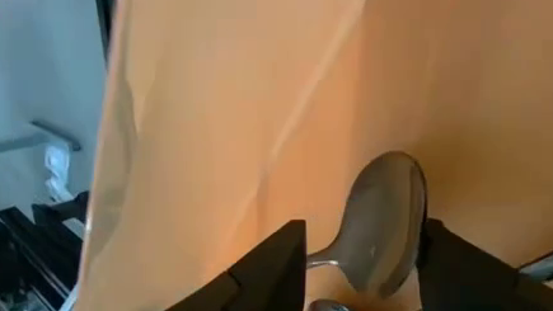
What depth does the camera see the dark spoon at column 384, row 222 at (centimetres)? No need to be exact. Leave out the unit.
11

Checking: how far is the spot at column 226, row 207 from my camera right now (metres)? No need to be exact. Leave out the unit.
0.19

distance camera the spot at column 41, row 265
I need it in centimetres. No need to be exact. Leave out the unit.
40

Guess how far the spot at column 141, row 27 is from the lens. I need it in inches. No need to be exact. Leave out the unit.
8

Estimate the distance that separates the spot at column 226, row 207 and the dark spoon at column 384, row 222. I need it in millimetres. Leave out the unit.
97

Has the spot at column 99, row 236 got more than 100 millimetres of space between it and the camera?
Yes

